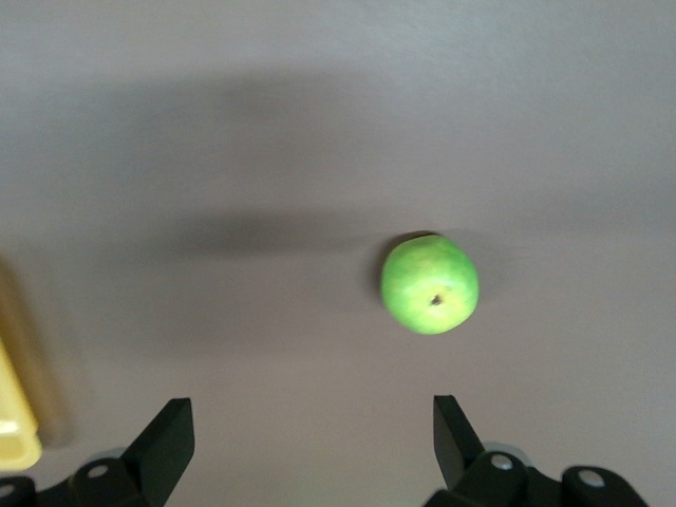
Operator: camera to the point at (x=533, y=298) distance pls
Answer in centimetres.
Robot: 38.7 cm
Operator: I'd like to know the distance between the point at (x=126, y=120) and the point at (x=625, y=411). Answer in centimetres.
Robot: 57.1 cm
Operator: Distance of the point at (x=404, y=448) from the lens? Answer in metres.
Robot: 0.471 m
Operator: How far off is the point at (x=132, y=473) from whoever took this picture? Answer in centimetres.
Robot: 11.0 cm
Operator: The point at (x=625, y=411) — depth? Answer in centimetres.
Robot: 44.2 cm
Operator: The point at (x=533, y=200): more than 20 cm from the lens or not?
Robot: Yes
